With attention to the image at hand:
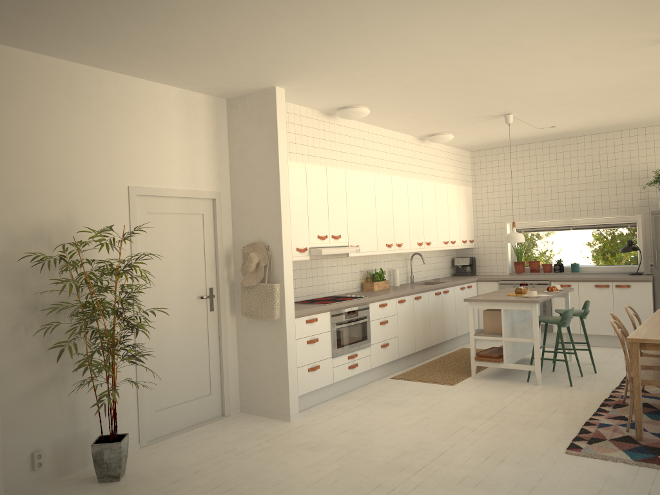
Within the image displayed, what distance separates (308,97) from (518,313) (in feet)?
10.9

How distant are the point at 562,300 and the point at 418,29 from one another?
17.2 ft

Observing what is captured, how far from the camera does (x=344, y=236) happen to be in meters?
6.18

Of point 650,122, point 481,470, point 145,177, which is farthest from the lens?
point 650,122

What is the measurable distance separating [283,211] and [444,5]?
2.21 metres

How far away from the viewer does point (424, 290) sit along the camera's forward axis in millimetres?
7079

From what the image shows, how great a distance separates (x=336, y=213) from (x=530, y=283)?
3475mm

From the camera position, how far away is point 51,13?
3.27 metres

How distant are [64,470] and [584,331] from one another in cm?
517

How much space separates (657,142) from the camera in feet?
24.8

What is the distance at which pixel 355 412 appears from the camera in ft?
16.8

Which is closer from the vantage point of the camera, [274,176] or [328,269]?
[274,176]

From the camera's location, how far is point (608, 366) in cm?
645

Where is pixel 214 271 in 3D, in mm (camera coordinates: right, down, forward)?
(-1036, 250, 5145)

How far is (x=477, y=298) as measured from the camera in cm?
612

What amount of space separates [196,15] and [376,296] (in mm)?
3645

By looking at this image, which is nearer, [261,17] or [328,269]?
[261,17]

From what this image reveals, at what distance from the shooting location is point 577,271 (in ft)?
26.9

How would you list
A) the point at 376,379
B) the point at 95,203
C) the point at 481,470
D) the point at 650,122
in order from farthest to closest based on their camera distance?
the point at 650,122, the point at 376,379, the point at 95,203, the point at 481,470

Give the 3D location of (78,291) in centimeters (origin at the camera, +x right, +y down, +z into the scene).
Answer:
(-157, 30, 356)

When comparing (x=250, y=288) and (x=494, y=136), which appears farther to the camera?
(x=494, y=136)

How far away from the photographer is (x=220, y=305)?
5.14 metres

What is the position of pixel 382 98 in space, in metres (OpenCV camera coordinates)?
(0.51, -1.40, 5.51)
